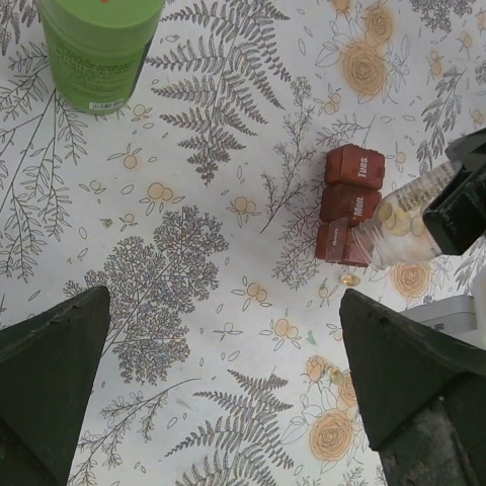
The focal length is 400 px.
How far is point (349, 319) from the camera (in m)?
0.137
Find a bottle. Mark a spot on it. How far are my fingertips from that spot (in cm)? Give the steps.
Where the fingertips would meet: pixel (222, 298), depth ≈ 14.9 cm
Bottle: pixel (395, 237), depth ≈ 24.7 cm
Ahead = object depth − fingertip depth = 24.7 − 14.9 = 9.8 cm
Right of the fingertips ≈ 10.7 cm
Down from the fingertips ≈ -2.5 cm
Straight-line distance = √(ahead² + right² + down²) = √(9.8² + 10.7² + (-2.5)²) = 14.7 cm
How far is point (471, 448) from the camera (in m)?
0.069
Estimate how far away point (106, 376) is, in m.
0.247
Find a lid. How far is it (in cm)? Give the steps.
Position in the image: (107, 25)
Edge pixels: (53, 26), (156, 26)
Apparent span = 156 − 53 = 103 px
Real span ≈ 4.0 cm
Depth = focal length × real span ÷ apparent span = 400 × 4.0 ÷ 103 = 15.5 cm
